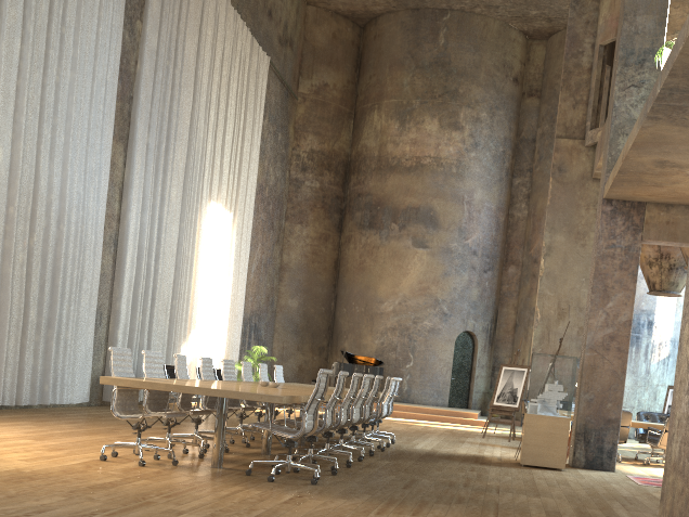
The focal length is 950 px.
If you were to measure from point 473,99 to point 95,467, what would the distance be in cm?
2210

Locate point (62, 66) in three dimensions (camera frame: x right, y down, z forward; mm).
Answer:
(-4010, -2672, 14370)

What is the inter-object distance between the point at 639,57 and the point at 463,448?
20.8 feet

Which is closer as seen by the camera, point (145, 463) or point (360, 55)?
point (145, 463)

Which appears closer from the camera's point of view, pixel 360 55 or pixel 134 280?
pixel 134 280

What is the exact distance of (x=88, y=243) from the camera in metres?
15.4

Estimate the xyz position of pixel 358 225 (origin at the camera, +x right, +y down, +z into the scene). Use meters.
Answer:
(0.41, -0.93, 28.81)

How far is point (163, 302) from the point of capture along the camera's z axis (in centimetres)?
1878

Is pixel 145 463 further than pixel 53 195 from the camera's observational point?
No

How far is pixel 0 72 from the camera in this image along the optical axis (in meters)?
12.7

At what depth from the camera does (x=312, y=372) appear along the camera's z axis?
28857 millimetres

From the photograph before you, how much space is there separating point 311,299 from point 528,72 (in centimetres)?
946

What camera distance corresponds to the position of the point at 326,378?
8.62 m

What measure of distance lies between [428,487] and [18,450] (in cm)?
380

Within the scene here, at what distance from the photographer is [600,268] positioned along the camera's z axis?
13605mm

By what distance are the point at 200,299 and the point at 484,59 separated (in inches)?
483

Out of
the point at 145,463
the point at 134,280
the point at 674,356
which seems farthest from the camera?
the point at 674,356

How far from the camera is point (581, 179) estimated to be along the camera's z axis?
20.7m

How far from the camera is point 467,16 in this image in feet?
93.3

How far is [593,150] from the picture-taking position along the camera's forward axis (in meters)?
20.8

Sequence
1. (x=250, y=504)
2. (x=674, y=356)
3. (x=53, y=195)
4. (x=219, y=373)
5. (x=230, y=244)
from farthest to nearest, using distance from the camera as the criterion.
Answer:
(x=674, y=356) → (x=230, y=244) → (x=219, y=373) → (x=53, y=195) → (x=250, y=504)

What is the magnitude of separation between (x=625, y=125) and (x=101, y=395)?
9627 mm

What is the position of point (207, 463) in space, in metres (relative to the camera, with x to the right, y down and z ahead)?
(-1.33, 1.96, 9.05)
